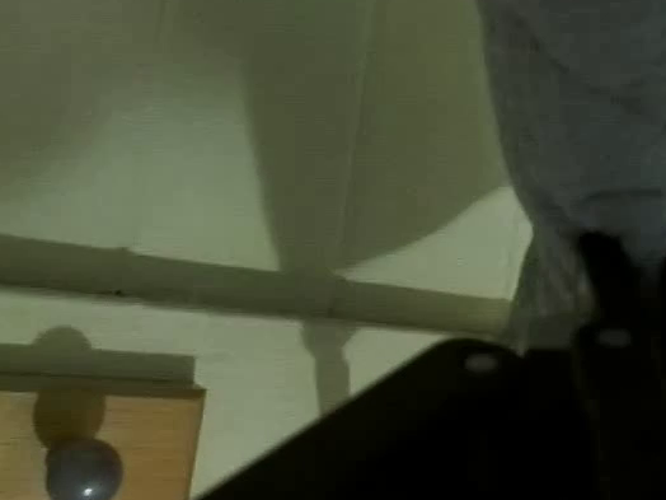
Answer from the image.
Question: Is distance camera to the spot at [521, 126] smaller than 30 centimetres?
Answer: yes

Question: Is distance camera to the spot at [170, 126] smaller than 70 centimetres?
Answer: yes

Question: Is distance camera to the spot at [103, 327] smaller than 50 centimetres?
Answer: yes

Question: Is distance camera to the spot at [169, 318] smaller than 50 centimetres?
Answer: yes

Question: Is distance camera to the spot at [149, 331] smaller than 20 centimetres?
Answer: no

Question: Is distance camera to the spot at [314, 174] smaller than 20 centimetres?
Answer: no

